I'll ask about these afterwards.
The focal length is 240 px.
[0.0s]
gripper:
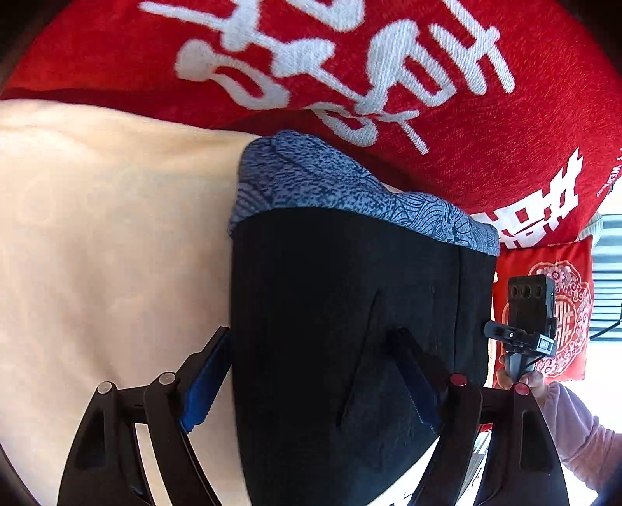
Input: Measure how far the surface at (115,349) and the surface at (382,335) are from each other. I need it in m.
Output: 0.140
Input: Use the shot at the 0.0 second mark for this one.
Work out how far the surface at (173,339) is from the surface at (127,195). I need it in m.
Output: 0.085
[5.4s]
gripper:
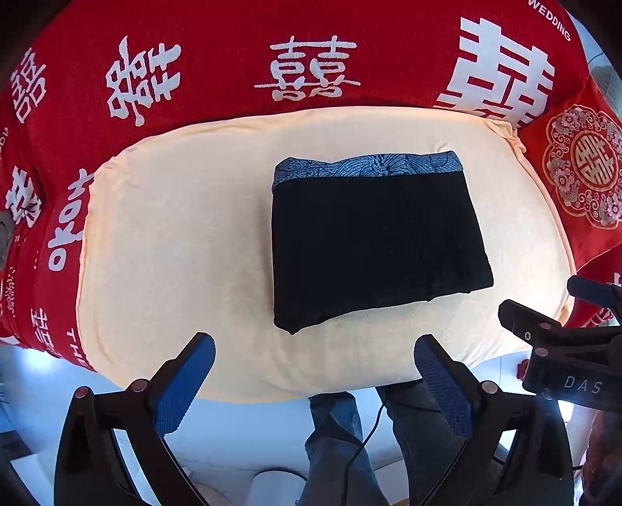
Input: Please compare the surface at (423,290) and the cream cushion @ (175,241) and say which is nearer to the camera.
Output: surface at (423,290)
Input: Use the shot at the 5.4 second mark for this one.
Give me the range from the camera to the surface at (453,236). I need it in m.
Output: 0.255
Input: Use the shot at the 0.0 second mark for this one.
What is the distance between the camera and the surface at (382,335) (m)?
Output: 0.106
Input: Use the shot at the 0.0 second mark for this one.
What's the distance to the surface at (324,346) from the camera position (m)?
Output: 0.089
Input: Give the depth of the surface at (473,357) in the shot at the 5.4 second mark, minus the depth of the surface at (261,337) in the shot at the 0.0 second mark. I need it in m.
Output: 0.241
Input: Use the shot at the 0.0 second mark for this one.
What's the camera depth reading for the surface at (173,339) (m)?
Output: 0.115
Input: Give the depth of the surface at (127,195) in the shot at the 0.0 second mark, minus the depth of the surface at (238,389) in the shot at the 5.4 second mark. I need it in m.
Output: -0.216
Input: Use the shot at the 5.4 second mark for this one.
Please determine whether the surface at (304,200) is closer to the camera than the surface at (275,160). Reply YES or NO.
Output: YES
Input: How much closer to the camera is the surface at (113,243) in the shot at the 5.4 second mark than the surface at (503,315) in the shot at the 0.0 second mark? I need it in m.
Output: 0.077
